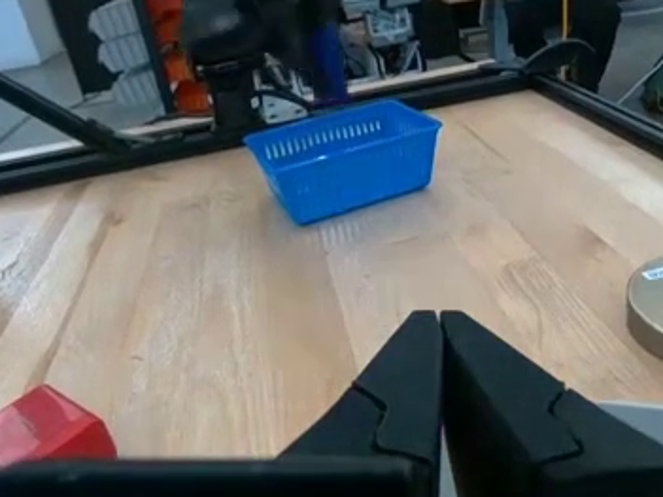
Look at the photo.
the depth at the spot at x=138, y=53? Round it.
The spot at x=138, y=53 sits about 291 cm away.
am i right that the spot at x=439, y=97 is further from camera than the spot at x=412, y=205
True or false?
True
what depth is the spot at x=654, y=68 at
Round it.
That's 304 cm.
